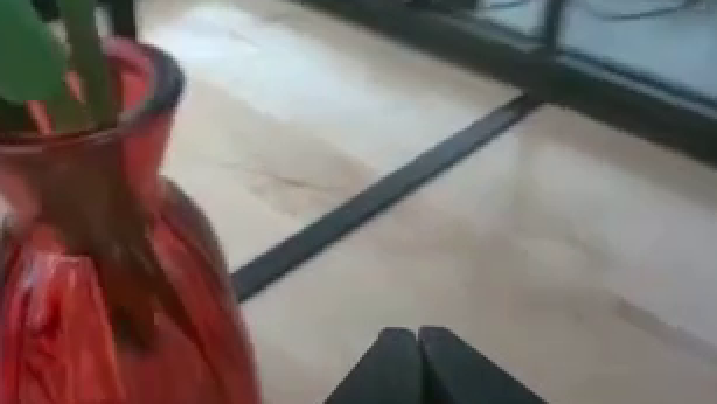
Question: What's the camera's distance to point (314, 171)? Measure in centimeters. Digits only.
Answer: 29.4

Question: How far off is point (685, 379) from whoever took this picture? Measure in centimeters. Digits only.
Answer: 21.4

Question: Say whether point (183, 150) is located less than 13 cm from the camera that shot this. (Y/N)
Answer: N

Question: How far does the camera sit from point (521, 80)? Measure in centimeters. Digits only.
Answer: 34.8

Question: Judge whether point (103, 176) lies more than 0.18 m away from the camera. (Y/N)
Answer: N

